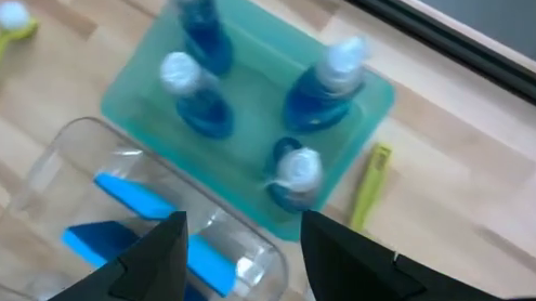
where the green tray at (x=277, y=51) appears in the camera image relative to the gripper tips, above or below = above
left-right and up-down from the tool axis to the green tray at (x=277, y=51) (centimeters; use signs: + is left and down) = [-5.9, -4.1]
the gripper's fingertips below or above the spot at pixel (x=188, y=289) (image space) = above
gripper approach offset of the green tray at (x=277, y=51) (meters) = 0.350
